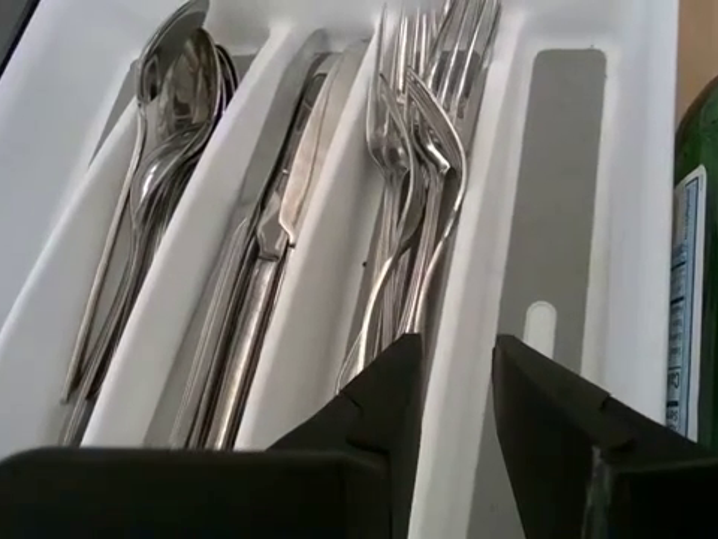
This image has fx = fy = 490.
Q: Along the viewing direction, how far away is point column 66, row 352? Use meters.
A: 0.228 m.
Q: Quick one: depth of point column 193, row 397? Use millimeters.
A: 200 mm.
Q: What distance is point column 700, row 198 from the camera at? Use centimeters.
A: 13.0 cm.
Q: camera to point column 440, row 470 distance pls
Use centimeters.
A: 16.1 cm.
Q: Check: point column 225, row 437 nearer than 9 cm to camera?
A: No.
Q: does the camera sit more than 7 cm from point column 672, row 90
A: Yes.
